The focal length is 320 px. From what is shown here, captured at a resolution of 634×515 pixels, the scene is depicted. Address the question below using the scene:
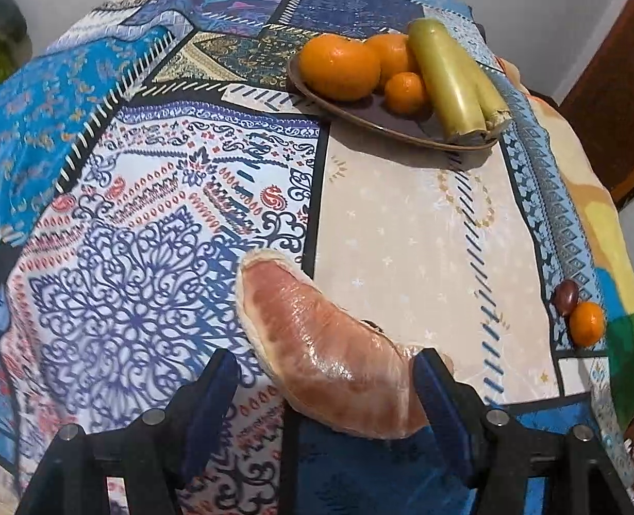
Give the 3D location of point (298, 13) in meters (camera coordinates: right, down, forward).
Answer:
(-0.028, -0.332, 0.336)

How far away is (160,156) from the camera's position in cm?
18.1

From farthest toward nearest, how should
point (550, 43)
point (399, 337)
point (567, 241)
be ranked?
point (550, 43)
point (567, 241)
point (399, 337)

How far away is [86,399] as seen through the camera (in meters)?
0.105

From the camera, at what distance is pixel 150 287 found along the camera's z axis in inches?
5.52

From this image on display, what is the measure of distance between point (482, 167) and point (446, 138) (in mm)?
57

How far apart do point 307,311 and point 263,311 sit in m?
0.018

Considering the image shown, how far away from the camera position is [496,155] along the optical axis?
0.794 feet

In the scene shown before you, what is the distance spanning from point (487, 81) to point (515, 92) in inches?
6.64

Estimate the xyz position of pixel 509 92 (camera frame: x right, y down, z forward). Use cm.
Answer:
(24.0, -21.2, 30.6)

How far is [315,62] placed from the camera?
196 millimetres

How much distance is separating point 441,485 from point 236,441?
9.2cm

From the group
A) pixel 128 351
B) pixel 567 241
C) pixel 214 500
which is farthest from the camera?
pixel 567 241

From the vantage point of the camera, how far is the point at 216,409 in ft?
0.281

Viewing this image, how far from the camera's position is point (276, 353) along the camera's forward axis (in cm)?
11.4

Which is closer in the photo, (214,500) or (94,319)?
(214,500)

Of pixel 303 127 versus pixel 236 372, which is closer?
pixel 236 372

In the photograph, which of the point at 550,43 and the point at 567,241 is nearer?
the point at 567,241

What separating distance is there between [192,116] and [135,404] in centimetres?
18.7

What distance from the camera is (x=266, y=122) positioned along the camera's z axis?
210 mm

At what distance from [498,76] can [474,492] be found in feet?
1.538

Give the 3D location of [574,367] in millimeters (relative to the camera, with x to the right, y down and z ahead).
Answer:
(179, 74, 155)

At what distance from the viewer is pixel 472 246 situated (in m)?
0.183
